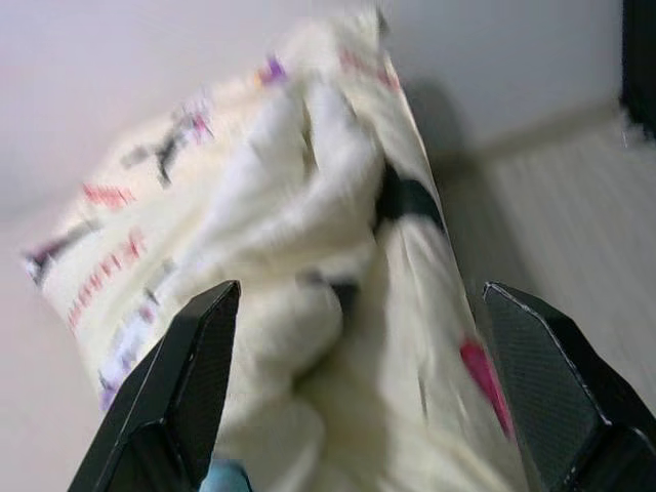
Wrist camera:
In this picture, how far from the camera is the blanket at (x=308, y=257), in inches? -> 10.1in.
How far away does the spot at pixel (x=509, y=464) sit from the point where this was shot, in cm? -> 20.6cm.
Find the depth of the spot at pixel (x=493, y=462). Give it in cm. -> 20.3cm.
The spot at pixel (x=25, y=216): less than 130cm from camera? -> Yes.
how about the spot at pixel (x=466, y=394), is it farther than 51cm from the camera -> No.
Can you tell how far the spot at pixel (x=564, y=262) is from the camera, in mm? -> 796mm.
